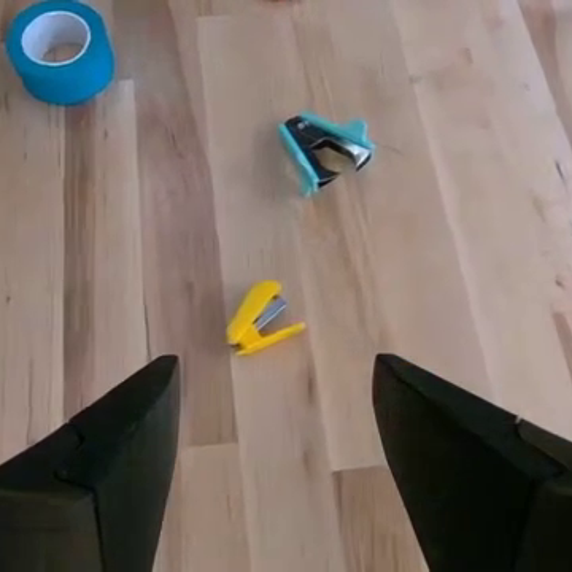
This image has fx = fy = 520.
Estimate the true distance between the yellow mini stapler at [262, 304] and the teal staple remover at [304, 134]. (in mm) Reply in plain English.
Somewhere around 109 millimeters.
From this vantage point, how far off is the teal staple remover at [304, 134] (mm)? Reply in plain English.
The depth is 304 millimeters.
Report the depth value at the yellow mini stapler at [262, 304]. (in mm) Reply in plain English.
It's roughly 267 millimeters from the lens.
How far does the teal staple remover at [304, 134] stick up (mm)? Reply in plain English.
It stands 23 millimeters high.
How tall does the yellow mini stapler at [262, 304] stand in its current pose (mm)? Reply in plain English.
Its top is 17 millimeters up.
